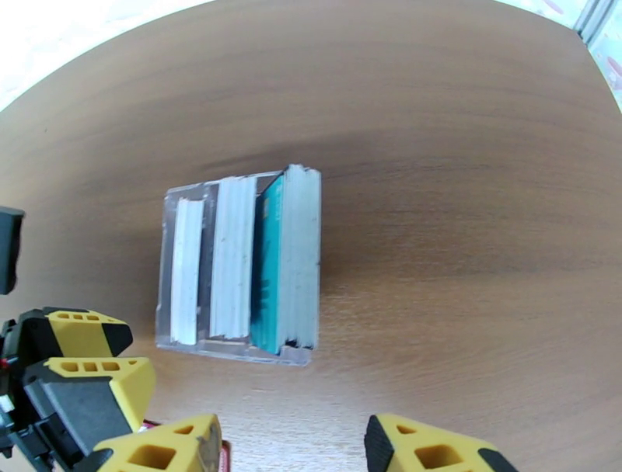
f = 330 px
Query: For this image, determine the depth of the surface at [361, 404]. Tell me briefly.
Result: The surface at [361, 404] sits about 0.213 m away.
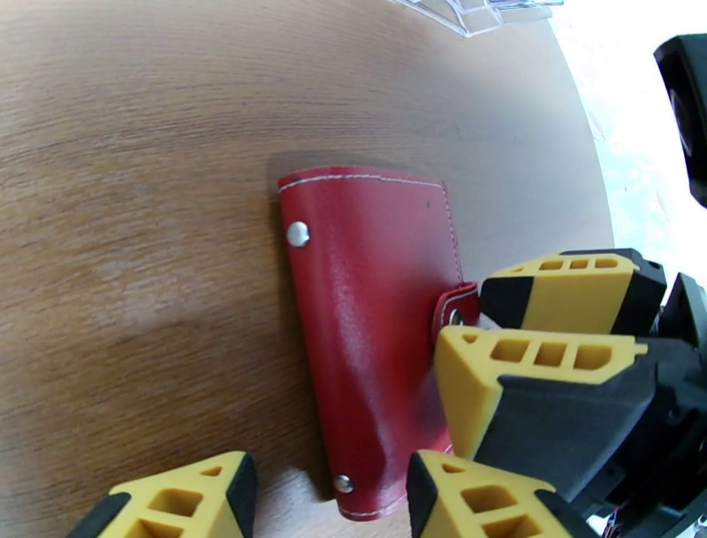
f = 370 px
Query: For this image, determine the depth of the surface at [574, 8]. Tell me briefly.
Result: The surface at [574, 8] sits about 0.418 m away.
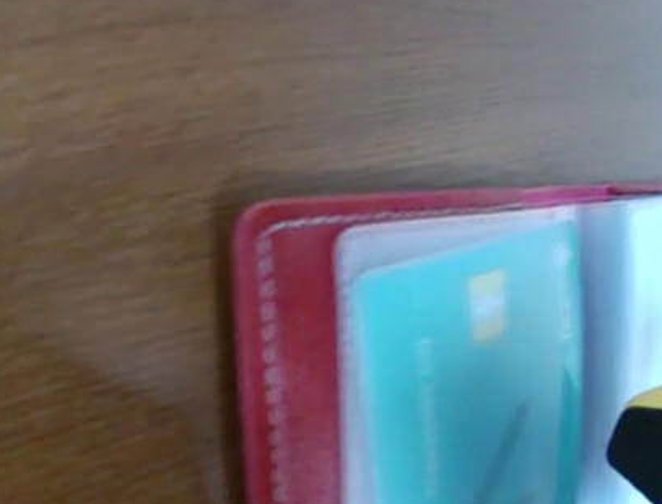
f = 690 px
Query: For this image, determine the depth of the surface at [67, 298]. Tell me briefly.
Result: The surface at [67, 298] sits about 0.078 m away.
